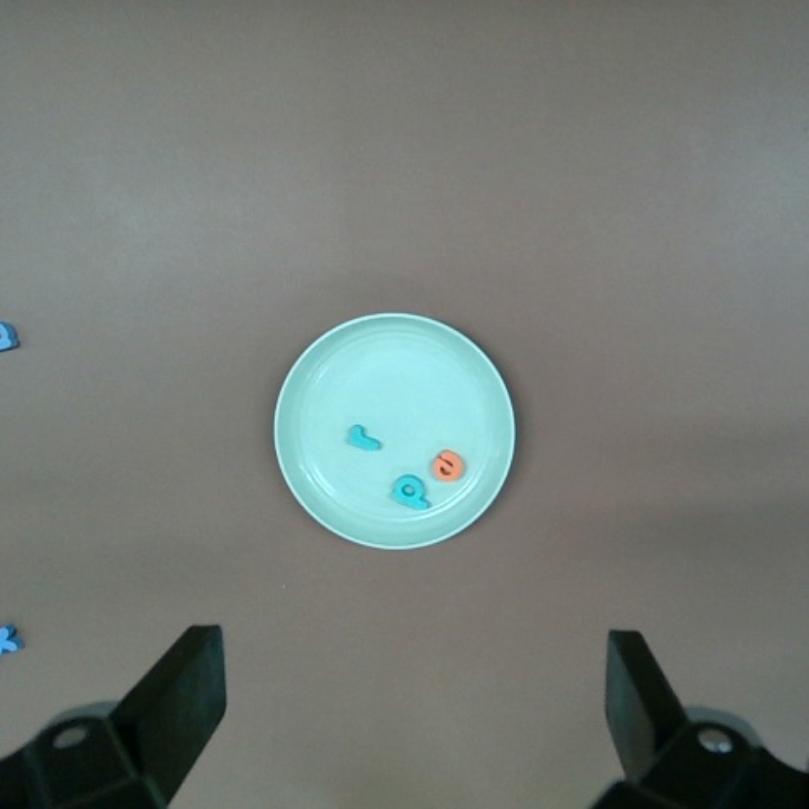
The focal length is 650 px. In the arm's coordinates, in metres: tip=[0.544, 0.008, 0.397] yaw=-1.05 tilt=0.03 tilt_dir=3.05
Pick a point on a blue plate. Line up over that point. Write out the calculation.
Blue plate: pixel (395, 425)
Going straight down, the gripper lands at: (454, 413)
Gap right in the image: about -0.051 m
Gap up in the image: about -0.010 m
Image right, in the arm's axes = (cos(yaw), sin(yaw)) = (cos(-1.05), sin(-1.05)) = (0.498, -0.867)
Image up, in the arm's axes = (-sin(yaw), cos(yaw)) = (0.867, 0.498)
Move = gap right * image right + gap up * image up = -0.051 * (0.498, -0.867) + (-0.010) * (0.867, 0.498) = (-0.034, 0.039) m
Target = tip + move = (0.544, 0.008) + (-0.034, 0.039) = (0.510, 0.047) m
Distance to move = sqrt((-0.034)^2 + 0.039^2) = 0.052 m
Lined up to begin with (within 0.02 m)? 0.052 >= 0.02, so no
